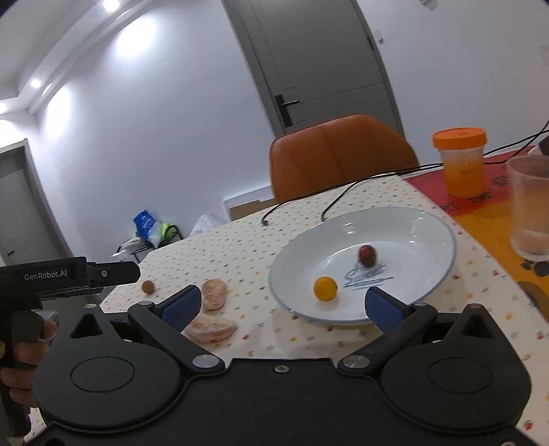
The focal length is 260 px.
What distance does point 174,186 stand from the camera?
74.20 inches

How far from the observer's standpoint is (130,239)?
191.2cm

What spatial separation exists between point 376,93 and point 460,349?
1848 millimetres

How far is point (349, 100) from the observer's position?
155.3 cm

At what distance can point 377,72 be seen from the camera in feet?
4.754

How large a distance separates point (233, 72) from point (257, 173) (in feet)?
2.482

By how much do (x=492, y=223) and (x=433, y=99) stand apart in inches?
43.39

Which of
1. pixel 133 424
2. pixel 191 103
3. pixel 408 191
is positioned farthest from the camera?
pixel 191 103

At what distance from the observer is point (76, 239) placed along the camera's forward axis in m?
2.150

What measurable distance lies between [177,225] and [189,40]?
149.4 centimetres

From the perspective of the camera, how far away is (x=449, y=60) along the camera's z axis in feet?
2.379

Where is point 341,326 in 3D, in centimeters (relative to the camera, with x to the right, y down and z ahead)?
(5.8, 9.6, 23.0)

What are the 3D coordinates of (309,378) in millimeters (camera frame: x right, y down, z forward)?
(6, 35, 52)

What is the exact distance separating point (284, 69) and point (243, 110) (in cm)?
40.6

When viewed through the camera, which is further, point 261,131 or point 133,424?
point 261,131

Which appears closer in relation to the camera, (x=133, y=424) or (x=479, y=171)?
(x=133, y=424)

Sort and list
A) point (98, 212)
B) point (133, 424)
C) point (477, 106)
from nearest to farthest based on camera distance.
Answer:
1. point (133, 424)
2. point (477, 106)
3. point (98, 212)

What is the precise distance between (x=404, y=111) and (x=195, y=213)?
5.639 feet

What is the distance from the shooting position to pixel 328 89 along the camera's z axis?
1.537 m

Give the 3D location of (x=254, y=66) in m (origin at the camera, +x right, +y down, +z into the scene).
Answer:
(-0.188, -1.102, 1.504)

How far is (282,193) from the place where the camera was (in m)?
0.669

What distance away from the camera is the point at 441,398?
0.038m

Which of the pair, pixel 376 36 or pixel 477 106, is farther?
pixel 376 36
